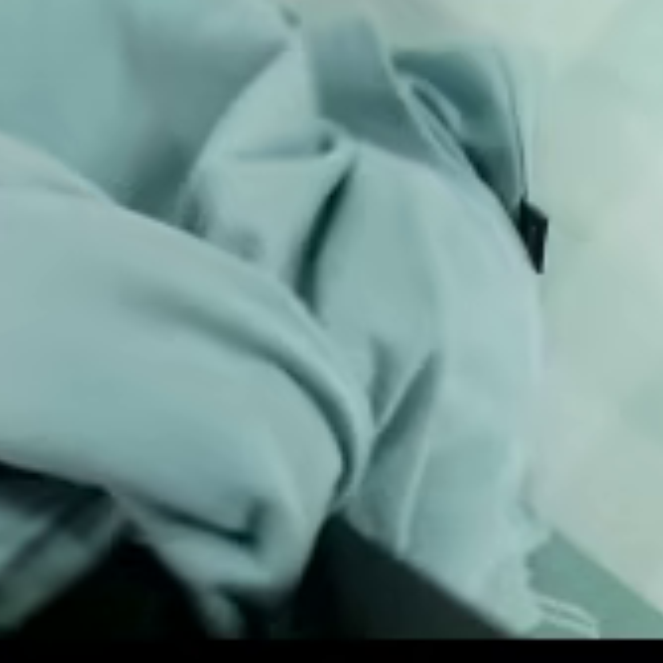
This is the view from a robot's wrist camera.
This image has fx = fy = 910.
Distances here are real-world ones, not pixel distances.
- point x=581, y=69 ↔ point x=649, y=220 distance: 4.9 centimeters
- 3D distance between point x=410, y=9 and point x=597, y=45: 5.6 centimeters
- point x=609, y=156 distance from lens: 28.1 centimeters
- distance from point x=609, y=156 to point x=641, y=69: 2.8 centimeters
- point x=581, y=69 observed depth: 28.2 centimeters
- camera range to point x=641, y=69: 28.3 centimeters
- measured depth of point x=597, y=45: 28.2 centimeters
